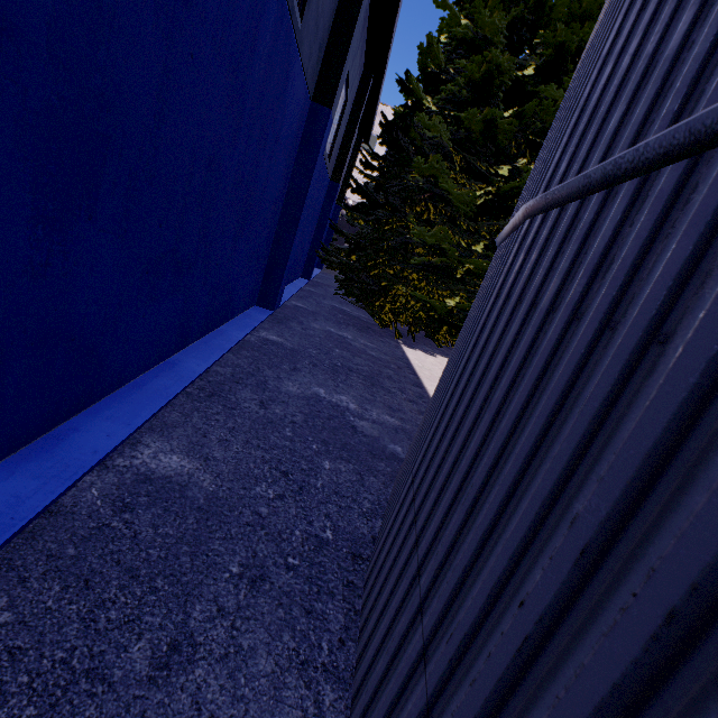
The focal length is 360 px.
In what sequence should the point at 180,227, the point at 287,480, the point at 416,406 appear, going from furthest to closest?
1. the point at 416,406
2. the point at 180,227
3. the point at 287,480

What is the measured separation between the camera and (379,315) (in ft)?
39.4

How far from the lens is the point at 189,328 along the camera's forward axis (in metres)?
5.34

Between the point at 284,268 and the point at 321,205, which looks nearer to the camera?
the point at 284,268

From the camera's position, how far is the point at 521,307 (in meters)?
1.64

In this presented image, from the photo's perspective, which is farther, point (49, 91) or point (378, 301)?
point (378, 301)

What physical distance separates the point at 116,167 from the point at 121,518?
2587mm

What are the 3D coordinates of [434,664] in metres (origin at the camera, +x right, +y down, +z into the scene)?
(0.26, 1.04, 1.22)

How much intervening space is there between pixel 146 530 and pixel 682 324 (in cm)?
305

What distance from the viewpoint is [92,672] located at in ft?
5.62

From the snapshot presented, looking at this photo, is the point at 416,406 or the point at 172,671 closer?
the point at 172,671

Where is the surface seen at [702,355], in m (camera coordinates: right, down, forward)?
(0.65, -0.01, 0.68)

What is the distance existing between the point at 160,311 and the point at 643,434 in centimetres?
463

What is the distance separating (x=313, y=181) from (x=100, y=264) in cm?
747

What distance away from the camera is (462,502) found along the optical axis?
4.87 feet

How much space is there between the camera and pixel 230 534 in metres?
2.70

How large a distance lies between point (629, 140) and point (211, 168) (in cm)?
442

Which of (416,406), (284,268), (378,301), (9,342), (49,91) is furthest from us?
(378,301)

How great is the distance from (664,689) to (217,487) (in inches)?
122

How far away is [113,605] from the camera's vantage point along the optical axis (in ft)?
6.57

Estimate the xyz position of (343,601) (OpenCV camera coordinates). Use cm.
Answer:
(-11, 169, 250)

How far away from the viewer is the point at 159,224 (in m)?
3.60

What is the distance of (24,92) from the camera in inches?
73.8
